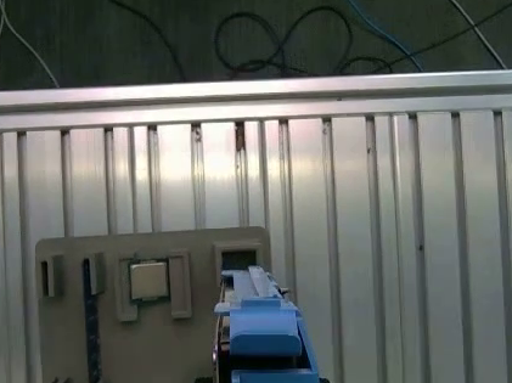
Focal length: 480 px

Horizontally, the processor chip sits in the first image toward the left.
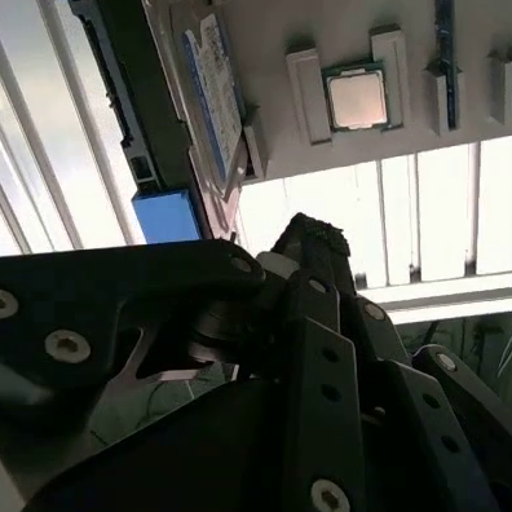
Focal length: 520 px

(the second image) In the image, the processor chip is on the right.
